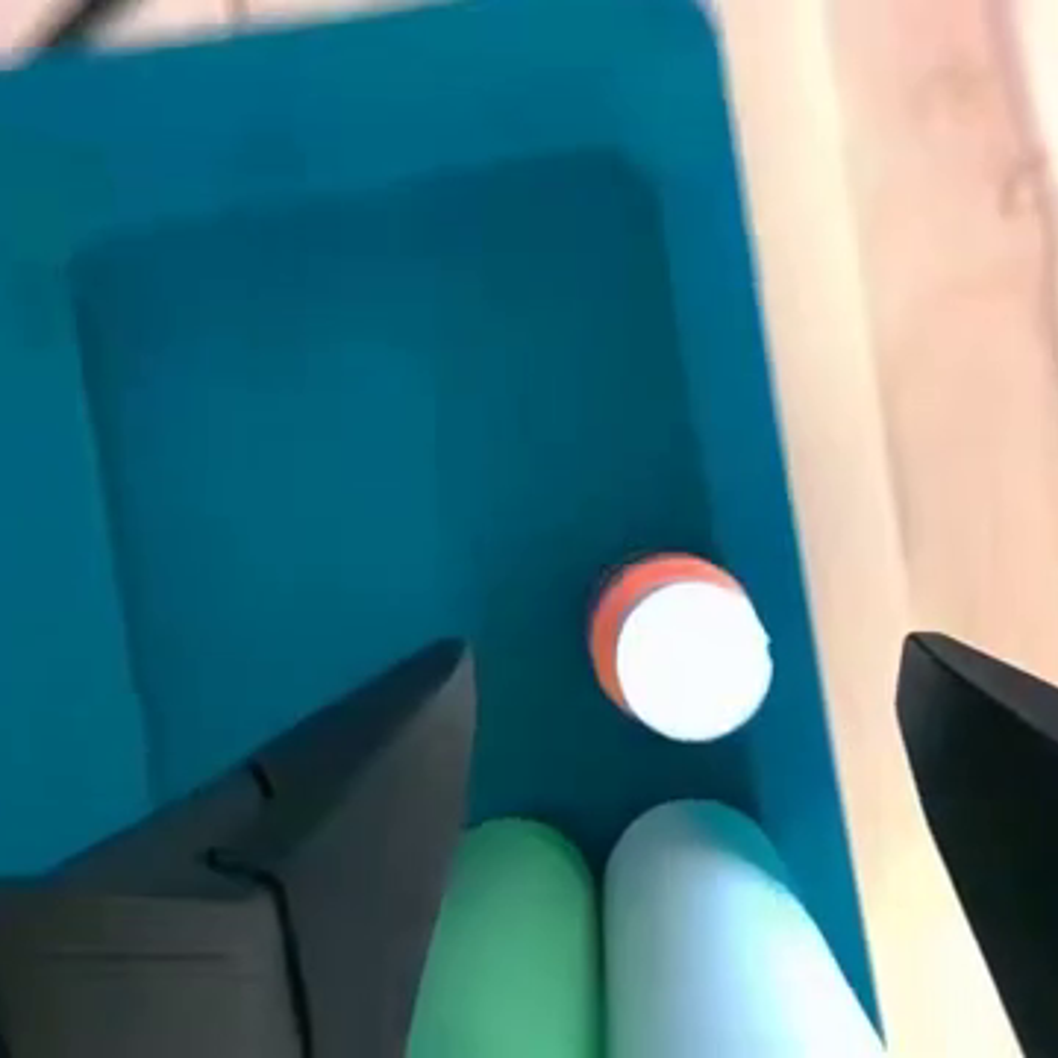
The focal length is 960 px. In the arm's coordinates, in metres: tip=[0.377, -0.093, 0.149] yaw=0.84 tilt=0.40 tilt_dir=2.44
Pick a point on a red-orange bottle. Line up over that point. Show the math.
Red-orange bottle: pixel (683, 653)
Where the gripper would land: (685, 643)
Offset right in the picture ≈ -0.001 m
Offset up in the picture ≈ -0.002 m
Picture right, in the arm's axes = (cos(yaw), sin(yaw)) = (cos(0.84), sin(0.84)) = (0.667, 0.745)
Picture up, in the arm's axes = (-sin(yaw), cos(yaw)) = (-0.745, 0.667)
Move = offset right × picture right + offset up × picture up = -0.001 × (0.667, 0.745) + (-0.002) × (-0.745, 0.667) = (0.001, -0.002) m
Goal = tip + move = (0.377, -0.093) + (0.001, -0.002) = (0.378, -0.095) m
Distance to move = √(0.001² + (-0.002)²) = 0.002 m
Already lined up (within 0.02 m)? 0.002 < 0.02, so yes
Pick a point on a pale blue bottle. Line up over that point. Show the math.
Pale blue bottle: pixel (709, 938)
Where the gripper would land: (685, 643)
Offset right in the picture ≈ 0.005 m
Offset up in the picture ≈ -0.055 m
Picture right, in the arm's axes = (cos(yaw), sin(yaw)) = (cos(0.84), sin(0.84)) = (0.667, 0.745)
Picture up, in the arm's axes = (-sin(yaw), cos(yaw)) = (-0.745, 0.667)
Move = offset right × picture right + offset up × picture up = 0.005 × (0.667, 0.745) + (-0.055) × (-0.745, 0.667) = (0.044, -0.033) m
Goal = tip + move = (0.377, -0.093) + (0.044, -0.033) = (0.421, -0.126) m
Distance to move = √(0.044² + (-0.033)²) = 0.055 m
Already lined up (within 0.02 m)? 0.055 ≥ 0.02, so no
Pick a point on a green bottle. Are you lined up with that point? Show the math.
Green bottle: pixel (521, 938)
Where the gripper would land: (685, 643)
Offset right in the picture ≈ -0.031 m
Offset up in the picture ≈ -0.060 m
Picture right, in the arm's axes = (cos(yaw), sin(yaw)) = (cos(0.84), sin(0.84)) = (0.667, 0.745)
Picture up, in the arm's axes = (-sin(yaw), cos(yaw)) = (-0.745, 0.667)
Move = offset right × picture right + offset up × picture up = -0.031 × (0.667, 0.745) + (-0.060) × (-0.745, 0.667) = (0.024, -0.063) m
Goal = tip + move = (0.377, -0.093) + (0.024, -0.063) = (0.401, -0.156) m
Distance to move = √(0.024² + (-0.063)²) = 0.067 m
Lined up (within 0.02 m)? 0.067 ≥ 0.02, so no
